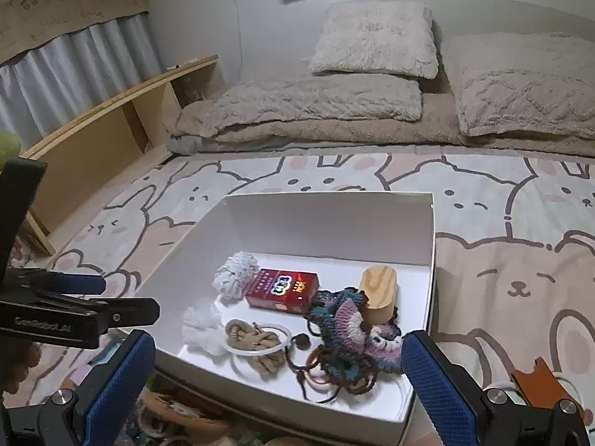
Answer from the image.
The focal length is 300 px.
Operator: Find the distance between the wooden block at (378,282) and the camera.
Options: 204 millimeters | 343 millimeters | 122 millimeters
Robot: 343 millimeters
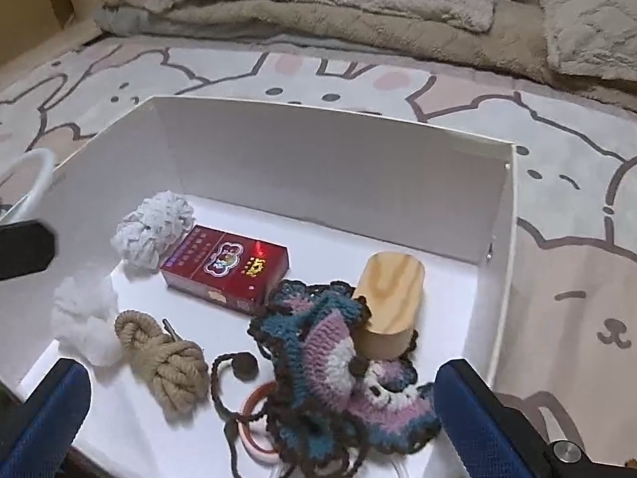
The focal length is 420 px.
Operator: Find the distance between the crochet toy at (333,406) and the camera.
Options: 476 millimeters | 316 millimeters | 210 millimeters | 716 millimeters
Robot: 210 millimeters
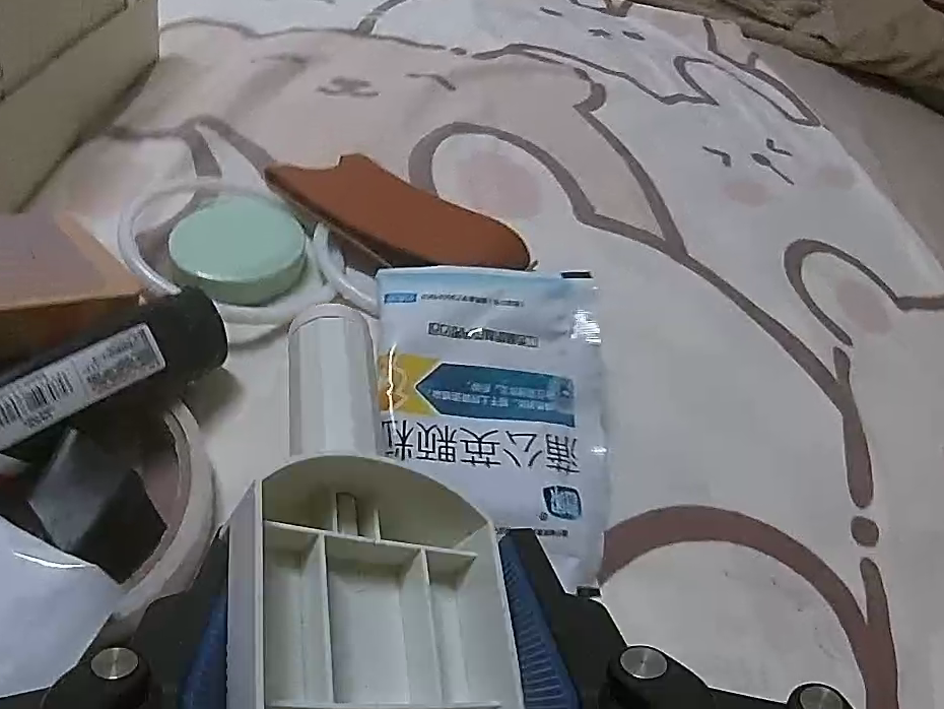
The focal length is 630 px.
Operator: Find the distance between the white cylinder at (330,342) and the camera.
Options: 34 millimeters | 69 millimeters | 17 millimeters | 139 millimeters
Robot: 139 millimeters
